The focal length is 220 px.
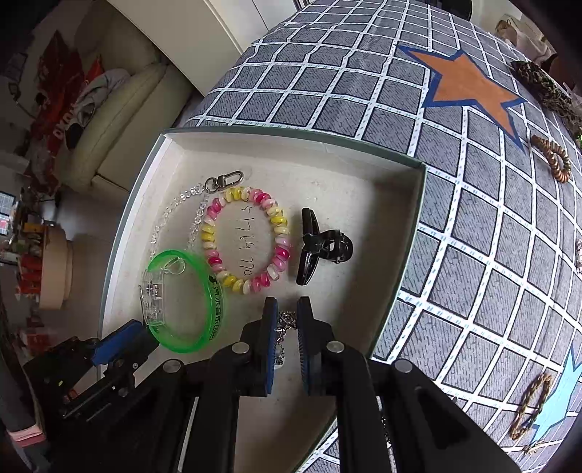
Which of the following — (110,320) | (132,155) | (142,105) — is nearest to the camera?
(110,320)

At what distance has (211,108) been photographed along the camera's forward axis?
0.19m

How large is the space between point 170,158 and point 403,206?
0.662ft

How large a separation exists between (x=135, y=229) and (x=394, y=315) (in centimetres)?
22.0

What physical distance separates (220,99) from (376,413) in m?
0.27

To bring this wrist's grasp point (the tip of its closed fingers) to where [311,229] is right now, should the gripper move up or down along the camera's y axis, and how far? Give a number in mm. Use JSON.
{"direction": "up", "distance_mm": 47}

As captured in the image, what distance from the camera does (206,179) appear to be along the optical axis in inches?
6.78

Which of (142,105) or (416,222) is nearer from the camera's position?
(416,222)

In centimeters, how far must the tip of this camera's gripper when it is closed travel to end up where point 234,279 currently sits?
4.1

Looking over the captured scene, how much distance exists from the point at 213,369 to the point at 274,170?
0.431ft

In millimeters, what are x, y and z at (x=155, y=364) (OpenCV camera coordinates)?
(-120, 107, 161)

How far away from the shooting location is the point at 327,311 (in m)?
0.12

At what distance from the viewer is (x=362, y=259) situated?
12.4 cm

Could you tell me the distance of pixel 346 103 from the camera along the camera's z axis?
147 millimetres

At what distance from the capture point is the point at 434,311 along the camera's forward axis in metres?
0.11

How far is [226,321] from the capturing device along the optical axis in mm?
144

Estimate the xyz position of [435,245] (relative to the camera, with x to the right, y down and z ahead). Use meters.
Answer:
(0.092, -0.002, 0.115)

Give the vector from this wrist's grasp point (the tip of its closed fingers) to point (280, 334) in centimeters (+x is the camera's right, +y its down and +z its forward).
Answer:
(-0.4, 1.6, 0.1)

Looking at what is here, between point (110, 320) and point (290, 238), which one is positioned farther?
point (110, 320)

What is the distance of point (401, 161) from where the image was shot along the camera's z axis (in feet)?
0.32

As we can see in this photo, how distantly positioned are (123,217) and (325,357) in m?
0.19

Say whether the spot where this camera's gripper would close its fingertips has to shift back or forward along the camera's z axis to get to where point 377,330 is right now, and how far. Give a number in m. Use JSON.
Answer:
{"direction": "back", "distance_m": 0.041}

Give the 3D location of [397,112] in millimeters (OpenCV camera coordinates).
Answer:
(87, -105, 134)

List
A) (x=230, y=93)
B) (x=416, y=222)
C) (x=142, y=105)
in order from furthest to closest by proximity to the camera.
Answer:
1. (x=142, y=105)
2. (x=230, y=93)
3. (x=416, y=222)

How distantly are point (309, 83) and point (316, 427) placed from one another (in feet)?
0.90

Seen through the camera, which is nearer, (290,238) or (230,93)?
(290,238)

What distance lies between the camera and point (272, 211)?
14.3 cm
